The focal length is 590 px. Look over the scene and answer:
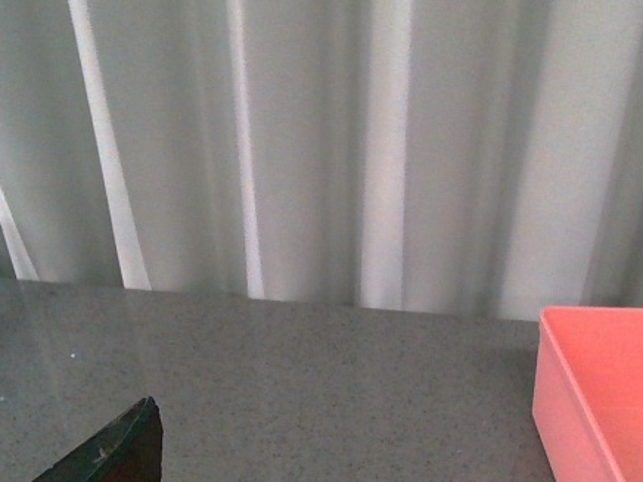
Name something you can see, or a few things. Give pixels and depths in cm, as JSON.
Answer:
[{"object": "pink bin", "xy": [600, 478], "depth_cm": 34.1}]

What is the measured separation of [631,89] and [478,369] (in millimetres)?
304

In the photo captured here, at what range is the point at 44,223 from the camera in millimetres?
737

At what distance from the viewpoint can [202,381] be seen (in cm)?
57.7

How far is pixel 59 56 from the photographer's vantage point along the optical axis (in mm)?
661

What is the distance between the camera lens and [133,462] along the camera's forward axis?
88 millimetres

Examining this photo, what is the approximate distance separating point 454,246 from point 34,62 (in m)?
0.506

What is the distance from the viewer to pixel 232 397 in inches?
21.73

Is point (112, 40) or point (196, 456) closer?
point (196, 456)

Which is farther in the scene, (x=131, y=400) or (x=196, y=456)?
(x=131, y=400)

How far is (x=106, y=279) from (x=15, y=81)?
0.259 metres

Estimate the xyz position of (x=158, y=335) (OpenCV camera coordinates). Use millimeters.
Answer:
(-180, 105, 651)

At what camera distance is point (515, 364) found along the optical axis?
0.589 metres

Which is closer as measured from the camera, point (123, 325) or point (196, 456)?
point (196, 456)

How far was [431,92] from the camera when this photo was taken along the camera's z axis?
0.576 meters

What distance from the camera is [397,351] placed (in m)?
0.616

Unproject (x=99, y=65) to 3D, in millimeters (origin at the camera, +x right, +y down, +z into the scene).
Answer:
(-222, -176, 612)

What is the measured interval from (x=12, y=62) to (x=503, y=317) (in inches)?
24.43
